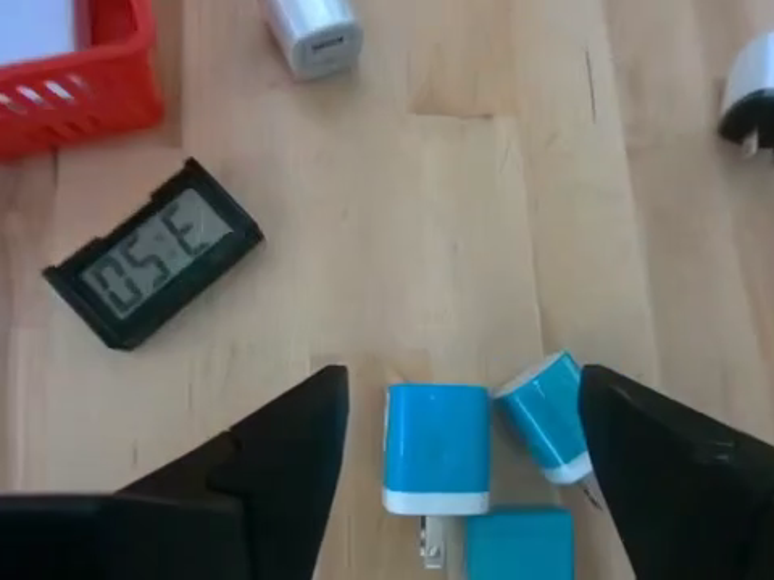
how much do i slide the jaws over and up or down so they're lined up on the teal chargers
Left 0.6 centimeters, down 4.1 centimeters.
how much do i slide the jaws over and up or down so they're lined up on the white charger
Left 4.9 centimeters, up 7.9 centimeters.
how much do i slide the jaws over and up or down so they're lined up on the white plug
Right 12.7 centimeters, up 6.3 centimeters.
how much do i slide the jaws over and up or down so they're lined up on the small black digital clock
Left 10.0 centimeters, up 0.2 centimeters.
